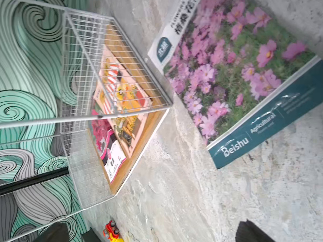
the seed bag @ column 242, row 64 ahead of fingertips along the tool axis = 9.8 centimetres
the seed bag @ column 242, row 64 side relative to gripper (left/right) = Right
